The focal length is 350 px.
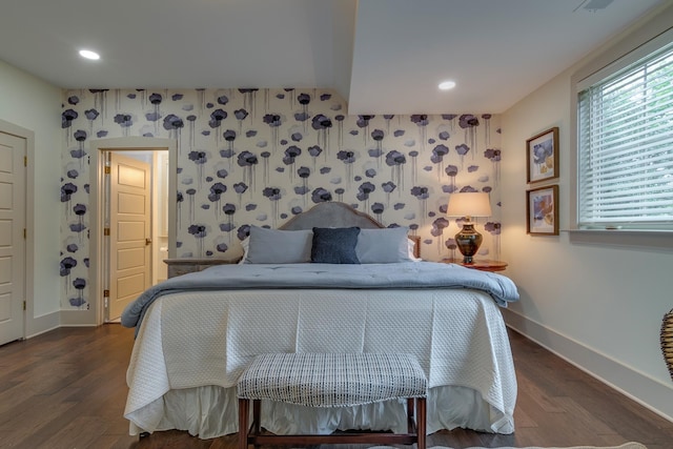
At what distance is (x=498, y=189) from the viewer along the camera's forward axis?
382 centimetres

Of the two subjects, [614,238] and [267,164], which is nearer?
[614,238]

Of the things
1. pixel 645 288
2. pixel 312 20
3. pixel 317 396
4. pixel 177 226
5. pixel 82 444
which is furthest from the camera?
pixel 177 226

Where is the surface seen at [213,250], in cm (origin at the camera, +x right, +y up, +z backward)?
(-129, -28, -371)

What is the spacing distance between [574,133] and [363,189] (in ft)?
6.25

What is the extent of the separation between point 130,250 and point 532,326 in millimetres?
4413

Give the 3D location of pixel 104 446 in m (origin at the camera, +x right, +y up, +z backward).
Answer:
(-1.08, -1.04, -1.64)

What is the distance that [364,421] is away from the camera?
5.73 ft

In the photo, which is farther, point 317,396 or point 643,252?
point 643,252

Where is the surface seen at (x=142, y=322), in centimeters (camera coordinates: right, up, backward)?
(-96, -48, -174)

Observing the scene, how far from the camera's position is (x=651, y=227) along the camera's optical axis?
80.7 inches

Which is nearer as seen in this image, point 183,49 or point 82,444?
point 82,444

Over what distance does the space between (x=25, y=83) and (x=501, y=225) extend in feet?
16.2

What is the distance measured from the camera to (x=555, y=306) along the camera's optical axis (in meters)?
2.87

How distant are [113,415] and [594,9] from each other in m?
3.47

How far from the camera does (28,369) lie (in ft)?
8.34

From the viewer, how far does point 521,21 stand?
205cm

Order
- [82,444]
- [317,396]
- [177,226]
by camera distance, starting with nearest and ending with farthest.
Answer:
[317,396] → [82,444] → [177,226]

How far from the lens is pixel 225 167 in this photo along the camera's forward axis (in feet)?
12.3

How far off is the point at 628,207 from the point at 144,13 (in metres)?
3.45

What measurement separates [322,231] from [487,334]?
179 centimetres

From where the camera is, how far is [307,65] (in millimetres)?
3213

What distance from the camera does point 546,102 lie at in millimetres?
3010
